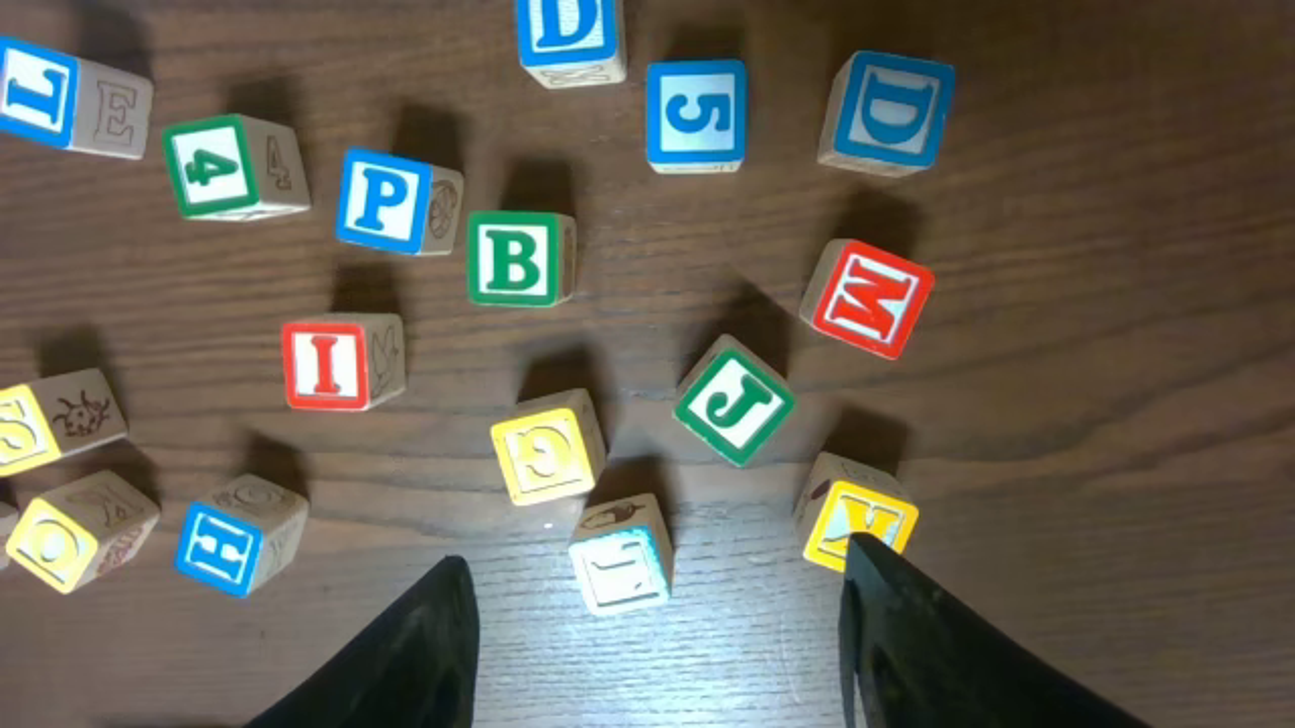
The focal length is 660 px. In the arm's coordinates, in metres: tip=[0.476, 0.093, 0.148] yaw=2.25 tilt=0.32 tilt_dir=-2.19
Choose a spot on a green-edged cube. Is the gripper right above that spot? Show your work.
Green-edged cube: at (519, 241)
Going straight down, the gripper lands at: (676, 420)
Gap right in the image ~ -0.052 m
Gap up in the image ~ 0.058 m
Image right, in the arm's axes = (cos(yaw), sin(yaw)) = (cos(2.25), sin(2.25)) = (-0.628, 0.778)
Image up, in the arm's axes = (-sin(yaw), cos(yaw)) = (-0.778, -0.628)
Move = gap right * image right + gap up * image up = -0.052 * (-0.628, 0.778) + 0.058 * (-0.778, -0.628) = (-0.012, -0.077) m
New position = tip + move = (0.476, 0.093) + (-0.012, -0.077) = (0.464, 0.016) m
Length of the move = sqrt((-0.012)**2 + (-0.077)**2) = 0.078 m
Lined up (within 0.02 m)? 0.078 >= 0.02, so no
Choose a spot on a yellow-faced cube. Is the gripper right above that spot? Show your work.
Yellow-faced cube: at (856, 502)
Going straight down, the gripper lands at: (676, 420)
Gap right in the image ~ 0.060 m
Gap up in the image ~ -0.026 m
Image right, in the arm's axes = (cos(yaw), sin(yaw)) = (cos(2.25), sin(2.25)) = (-0.628, 0.778)
Image up, in the arm's axes = (-sin(yaw), cos(yaw)) = (-0.778, -0.628)
Move = gap right * image right + gap up * image up = 0.060 * (-0.628, 0.778) + (-0.026) * (-0.778, -0.628) = (-0.017, 0.063) m
New position = tip + move = (0.476, 0.093) + (-0.017, 0.063) = (0.459, 0.156) m
Length of the move = sqrt((-0.017)**2 + 0.063**2) = 0.065 m
Lined up (within 0.02 m)? 0.065 >= 0.02, so no
